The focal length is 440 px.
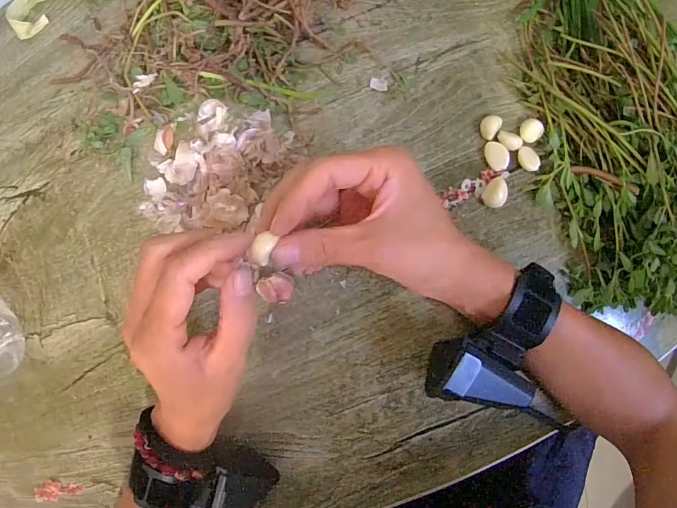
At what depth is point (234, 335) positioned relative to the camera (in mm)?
222

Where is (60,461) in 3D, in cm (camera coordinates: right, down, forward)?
(-23.7, 19.3, 29.8)

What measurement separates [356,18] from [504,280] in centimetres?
22.4

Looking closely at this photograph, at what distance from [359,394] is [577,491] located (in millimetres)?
427

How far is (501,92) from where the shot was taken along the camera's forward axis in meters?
0.31

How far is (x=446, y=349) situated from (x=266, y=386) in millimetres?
130

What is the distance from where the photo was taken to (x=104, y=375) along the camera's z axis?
303mm

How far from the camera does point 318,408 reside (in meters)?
0.30

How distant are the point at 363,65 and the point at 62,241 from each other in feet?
0.93

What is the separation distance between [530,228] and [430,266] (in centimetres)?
11.3

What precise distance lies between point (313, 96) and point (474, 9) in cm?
16.1

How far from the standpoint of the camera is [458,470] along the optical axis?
0.30 meters

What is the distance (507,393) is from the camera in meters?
0.26

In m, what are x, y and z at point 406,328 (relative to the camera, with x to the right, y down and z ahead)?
(0.049, 0.051, 0.301)

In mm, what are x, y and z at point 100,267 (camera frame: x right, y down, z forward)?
(-185, 12, 306)

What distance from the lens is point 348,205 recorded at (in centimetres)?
26.6

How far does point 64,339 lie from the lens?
30.4cm

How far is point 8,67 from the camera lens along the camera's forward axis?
319mm
